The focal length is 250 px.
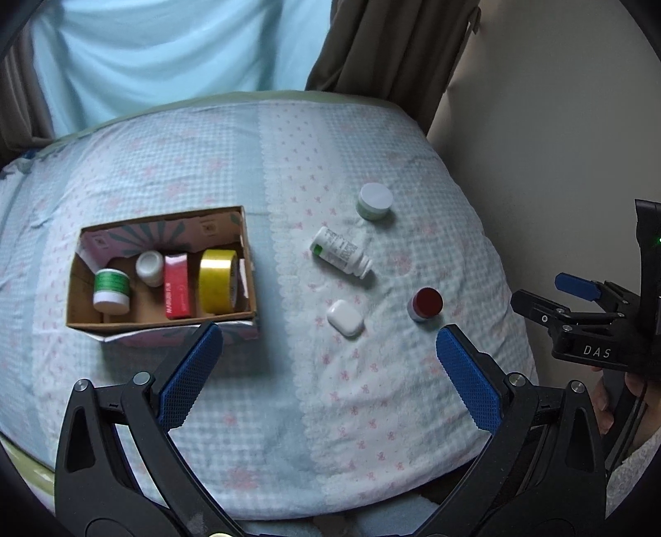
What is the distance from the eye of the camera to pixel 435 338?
402 mm

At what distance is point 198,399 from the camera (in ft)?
0.958

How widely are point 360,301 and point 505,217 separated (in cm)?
55.4

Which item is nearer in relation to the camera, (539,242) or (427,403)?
(427,403)

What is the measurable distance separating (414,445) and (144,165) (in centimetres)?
79.8

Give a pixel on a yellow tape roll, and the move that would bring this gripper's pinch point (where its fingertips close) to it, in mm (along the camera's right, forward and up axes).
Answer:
(218, 280), offset (-144, 173, 0)

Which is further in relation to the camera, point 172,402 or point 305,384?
point 305,384

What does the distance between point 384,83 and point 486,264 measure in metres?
0.712

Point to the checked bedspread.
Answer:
(248, 434)

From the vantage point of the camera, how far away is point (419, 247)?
49.4 cm

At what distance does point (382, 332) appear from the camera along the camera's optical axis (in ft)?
1.314

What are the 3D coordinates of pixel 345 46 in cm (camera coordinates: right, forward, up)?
(4.6, 60.3, 64.5)

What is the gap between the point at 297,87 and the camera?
2.945ft

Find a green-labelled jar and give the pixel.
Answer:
(110,290)

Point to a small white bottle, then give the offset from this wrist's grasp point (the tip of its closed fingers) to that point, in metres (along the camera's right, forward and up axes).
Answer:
(150, 267), offset (-0.287, 0.199, 0.011)

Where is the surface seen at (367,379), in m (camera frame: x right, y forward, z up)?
(0.055, 0.354, -0.194)

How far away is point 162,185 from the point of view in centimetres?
45.2

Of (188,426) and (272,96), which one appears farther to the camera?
(272,96)

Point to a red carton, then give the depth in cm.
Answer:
[178, 292], 33.0 cm

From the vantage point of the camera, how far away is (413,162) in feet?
2.043

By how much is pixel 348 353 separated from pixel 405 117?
2.492ft

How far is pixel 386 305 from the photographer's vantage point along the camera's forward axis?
42.7 centimetres
